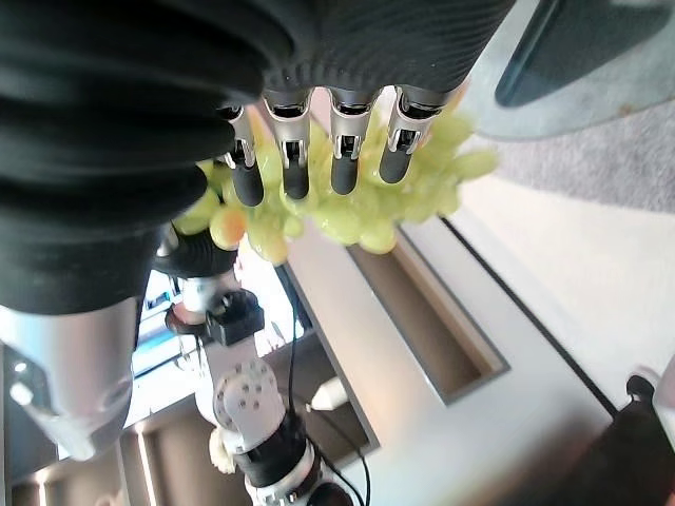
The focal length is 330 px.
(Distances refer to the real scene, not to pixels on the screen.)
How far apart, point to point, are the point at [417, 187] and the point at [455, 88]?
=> 8.3cm
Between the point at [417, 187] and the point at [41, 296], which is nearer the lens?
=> the point at [41, 296]
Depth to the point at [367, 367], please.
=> 125.5cm
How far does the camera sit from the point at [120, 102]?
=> 4.4cm
